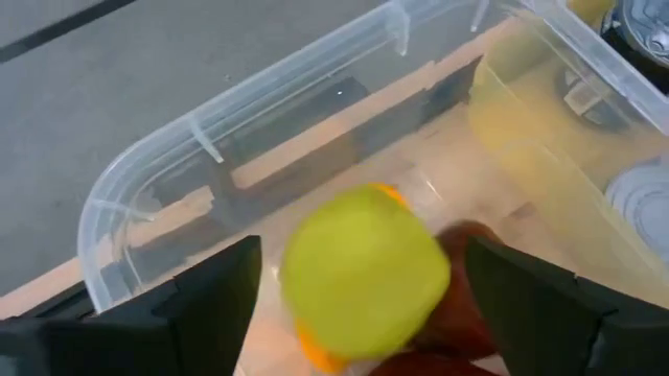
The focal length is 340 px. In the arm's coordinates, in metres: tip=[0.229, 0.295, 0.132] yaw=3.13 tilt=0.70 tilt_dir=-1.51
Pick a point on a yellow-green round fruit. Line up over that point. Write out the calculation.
Yellow-green round fruit: at (361, 274)
Going straight down, the gripper lands at: (365, 278)
Offset right in the image ≈ -0.003 m
Offset up in the image ≈ 0.002 m
Image right, in the arm's axes = (cos(yaw), sin(yaw)) = (cos(3.13), sin(3.13)) = (-1.000, 0.012)
Image up, in the arm's axes = (-sin(yaw), cos(yaw)) = (-0.012, -1.000)
Move = offset right × image right + offset up × image up = -0.003 × (-1.000, 0.012) + 0.002 × (-0.012, -1.000) = (0.003, -0.002) m
New position = tip + move = (0.229, 0.295) + (0.003, -0.002) = (0.232, 0.293) m
Distance to move = √(0.003² + (-0.002)²) = 0.004 m
Lined up to begin with (within 0.02 m)? 0.004 < 0.02, so yes
